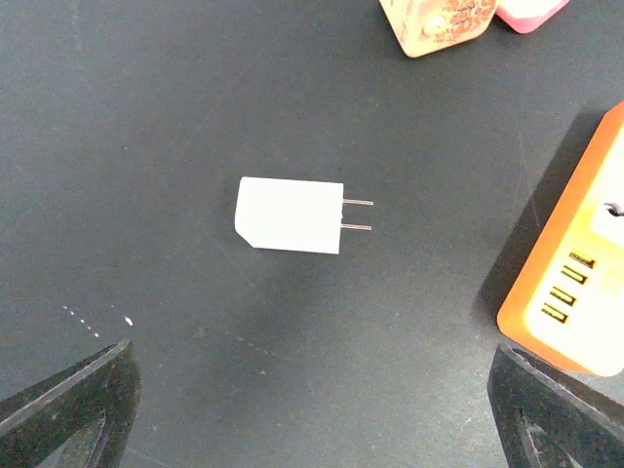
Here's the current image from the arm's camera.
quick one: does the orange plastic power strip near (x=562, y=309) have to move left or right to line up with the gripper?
Left
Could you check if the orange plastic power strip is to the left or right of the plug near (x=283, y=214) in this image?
Right
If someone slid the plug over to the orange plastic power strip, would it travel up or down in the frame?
Down
